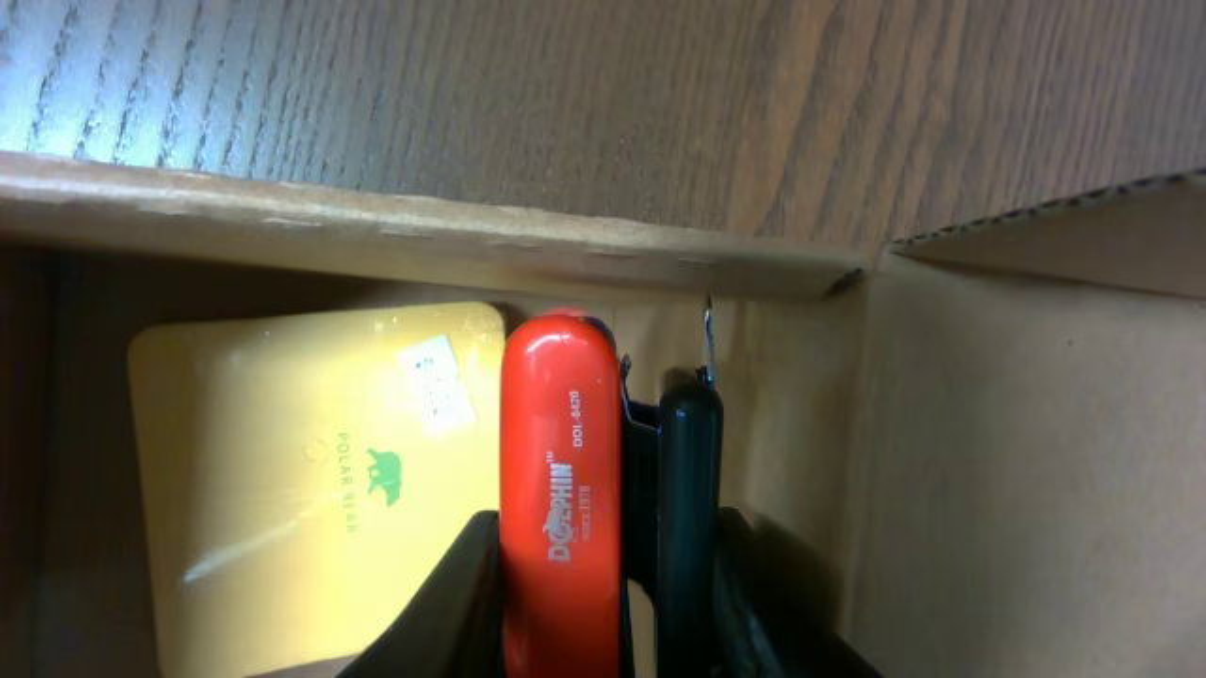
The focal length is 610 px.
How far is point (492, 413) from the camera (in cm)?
14.9
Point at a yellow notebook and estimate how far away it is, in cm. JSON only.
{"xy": [315, 417], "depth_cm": 13.9}
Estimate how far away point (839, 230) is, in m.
0.183
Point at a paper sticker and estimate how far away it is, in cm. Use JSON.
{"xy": [428, 358], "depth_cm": 14.5}
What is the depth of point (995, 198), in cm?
19.6
